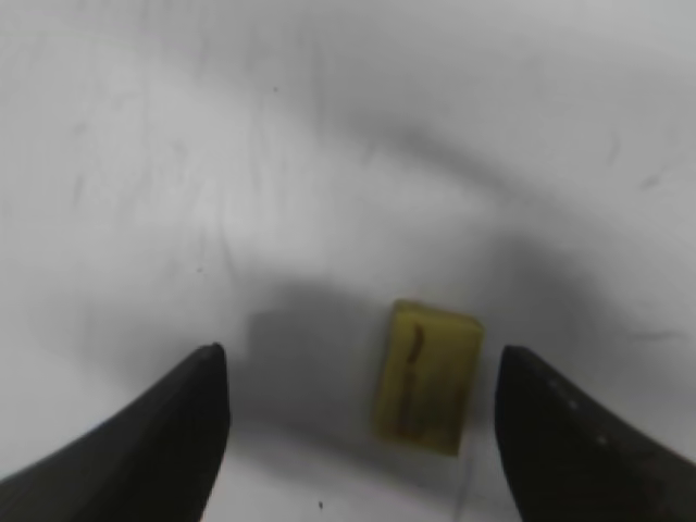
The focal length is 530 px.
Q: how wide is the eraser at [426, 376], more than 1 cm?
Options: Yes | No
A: Yes
